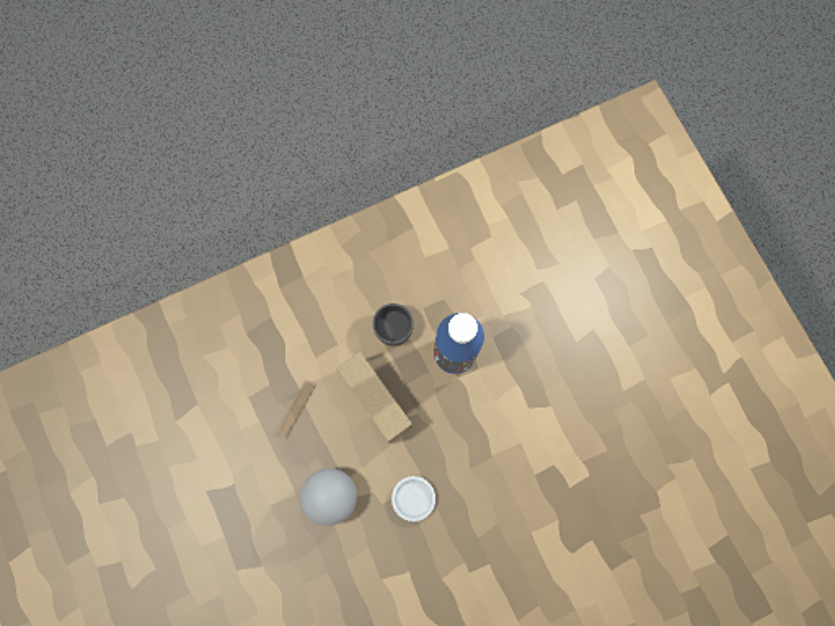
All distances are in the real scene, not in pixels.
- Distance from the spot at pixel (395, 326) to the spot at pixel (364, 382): 10cm
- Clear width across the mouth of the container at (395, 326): 5cm
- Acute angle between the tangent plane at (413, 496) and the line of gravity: 90 degrees
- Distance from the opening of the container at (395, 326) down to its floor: 3cm
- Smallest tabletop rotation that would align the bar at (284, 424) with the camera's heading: 27 degrees
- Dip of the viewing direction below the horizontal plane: 78 degrees
